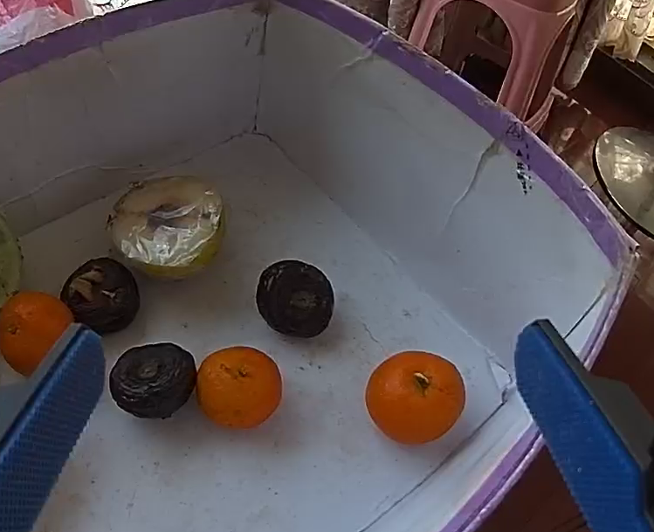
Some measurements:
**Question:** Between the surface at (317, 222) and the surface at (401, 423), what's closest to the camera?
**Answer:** The surface at (401, 423) is in front.

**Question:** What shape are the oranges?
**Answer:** Round

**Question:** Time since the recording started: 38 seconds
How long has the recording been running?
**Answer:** 38 seconds

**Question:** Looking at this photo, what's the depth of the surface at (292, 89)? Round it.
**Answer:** Looks like 12 in.

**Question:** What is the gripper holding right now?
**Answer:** Nothing

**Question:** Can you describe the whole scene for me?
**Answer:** A gripper with blue fingers is open over a shallow white box with purple edges. Inside are several oranges, some dark wrinkled round items and a pale yellow-green fruit with clear plastic on its cut face. Beyond the box there is a pink plastic chair and some patterned fabric.

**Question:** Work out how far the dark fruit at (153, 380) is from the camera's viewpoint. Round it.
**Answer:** Depth: 9 in.

